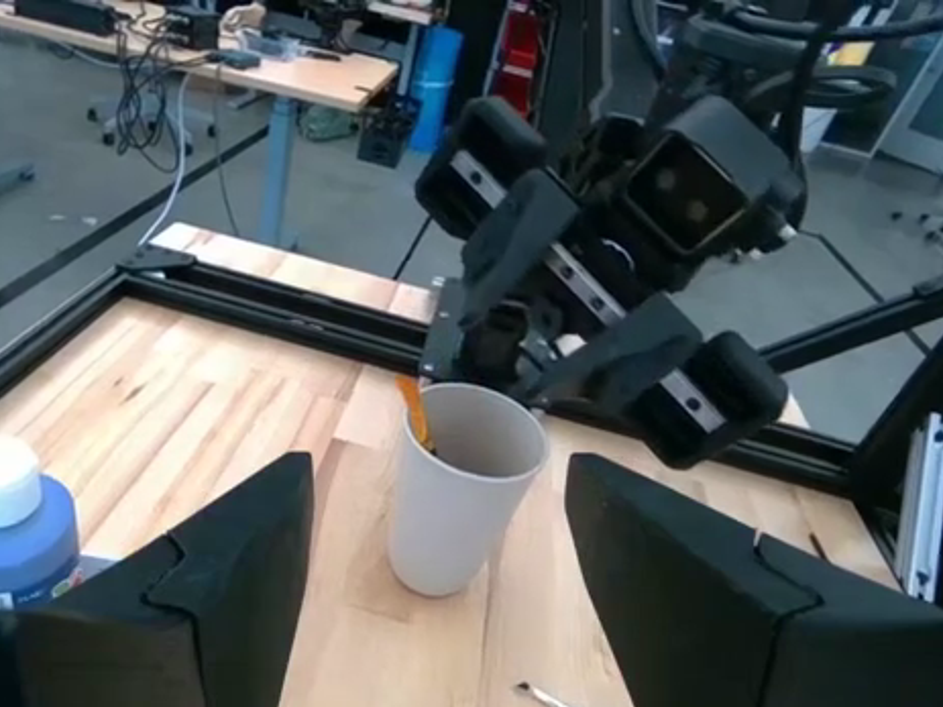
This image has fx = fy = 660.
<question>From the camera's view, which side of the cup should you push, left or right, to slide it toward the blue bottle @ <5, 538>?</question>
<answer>Right</answer>
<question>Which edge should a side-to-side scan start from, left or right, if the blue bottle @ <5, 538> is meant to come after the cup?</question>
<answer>Right</answer>
